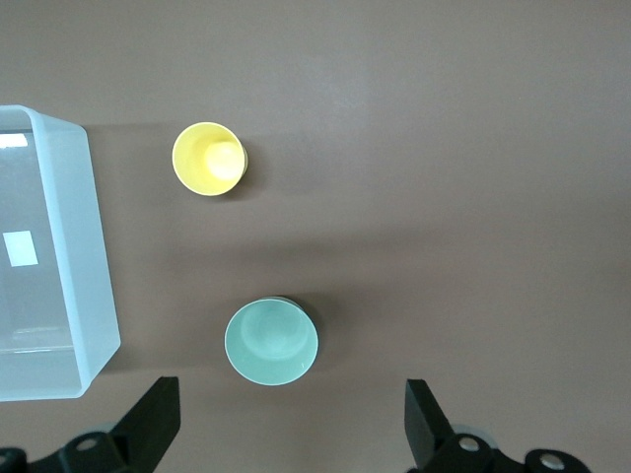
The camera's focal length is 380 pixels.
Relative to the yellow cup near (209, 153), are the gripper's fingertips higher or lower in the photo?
The gripper's fingertips are lower in the photo.

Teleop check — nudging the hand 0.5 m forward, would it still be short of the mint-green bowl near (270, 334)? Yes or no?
no

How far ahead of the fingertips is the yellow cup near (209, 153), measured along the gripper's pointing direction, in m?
Approximately 0.325 m.

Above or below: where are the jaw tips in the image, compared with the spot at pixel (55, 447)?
In the image, the jaw tips are above the spot at pixel (55, 447).

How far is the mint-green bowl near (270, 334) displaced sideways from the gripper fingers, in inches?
Just about 2.3 in to the left.

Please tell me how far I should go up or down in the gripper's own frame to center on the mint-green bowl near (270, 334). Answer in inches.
Move the gripper 4.1 in down.

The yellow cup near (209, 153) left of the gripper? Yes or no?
yes

